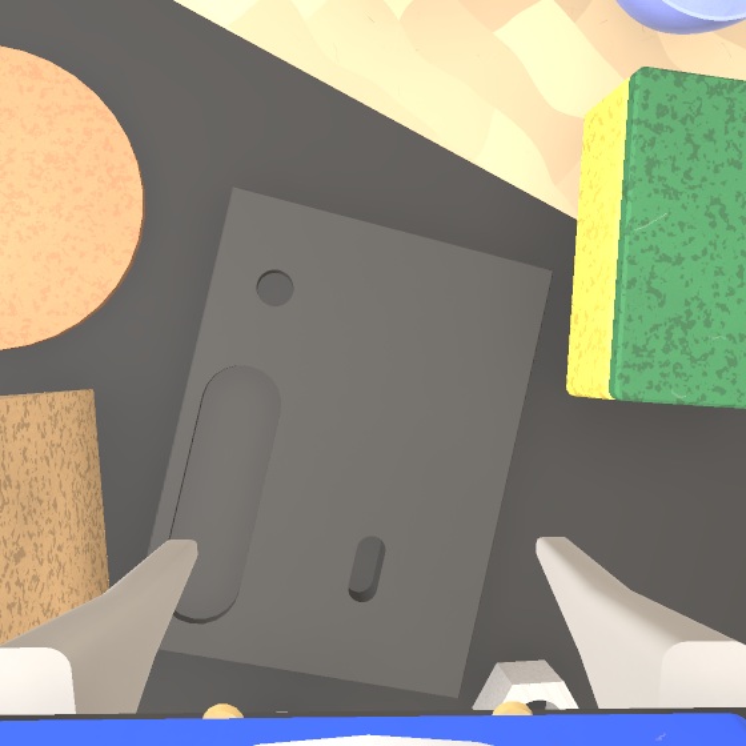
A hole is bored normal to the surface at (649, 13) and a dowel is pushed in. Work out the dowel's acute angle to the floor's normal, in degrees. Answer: 73 deg
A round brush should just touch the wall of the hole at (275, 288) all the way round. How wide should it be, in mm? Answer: 12 mm
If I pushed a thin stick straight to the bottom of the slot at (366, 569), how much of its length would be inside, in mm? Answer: 10 mm
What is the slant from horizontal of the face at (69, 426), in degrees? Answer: 90 deg
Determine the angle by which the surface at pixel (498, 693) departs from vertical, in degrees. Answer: 1 deg
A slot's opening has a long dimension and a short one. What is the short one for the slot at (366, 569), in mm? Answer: 10 mm
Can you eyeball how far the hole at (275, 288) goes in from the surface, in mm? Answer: 8 mm
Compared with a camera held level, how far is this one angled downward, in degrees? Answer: 82 deg
